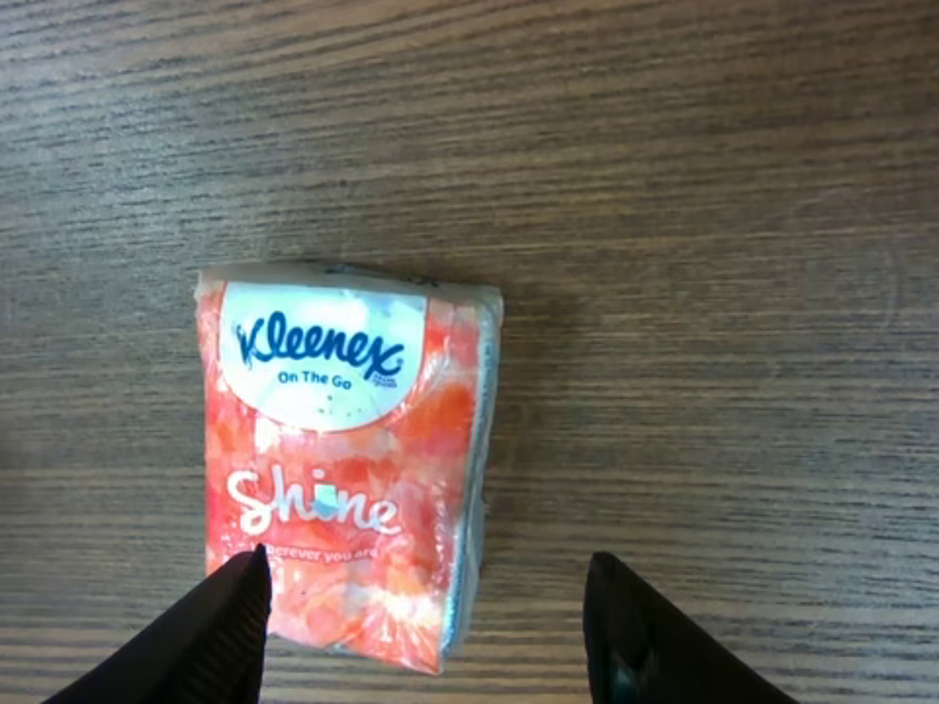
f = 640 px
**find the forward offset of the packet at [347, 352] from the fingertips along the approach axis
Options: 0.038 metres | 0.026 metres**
0.026 metres

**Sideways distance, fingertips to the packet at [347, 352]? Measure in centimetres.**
1.3 centimetres left.

